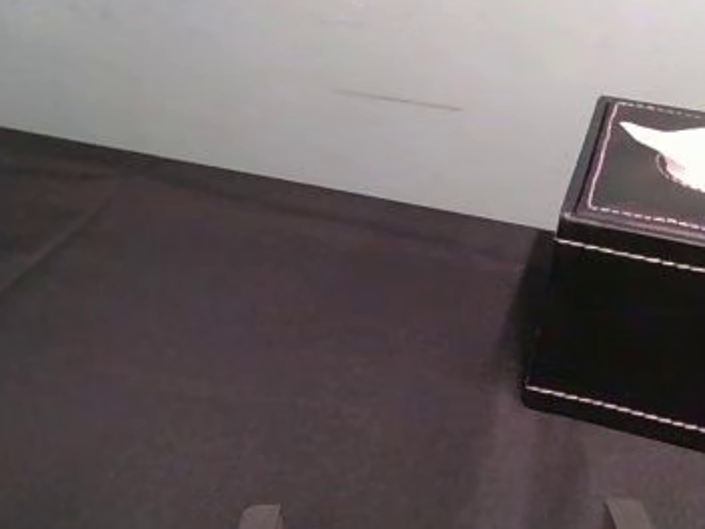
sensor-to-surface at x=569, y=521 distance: 28.6 centimeters
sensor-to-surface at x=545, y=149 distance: 70.6 centimeters
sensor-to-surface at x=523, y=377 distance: 33.4 centimeters
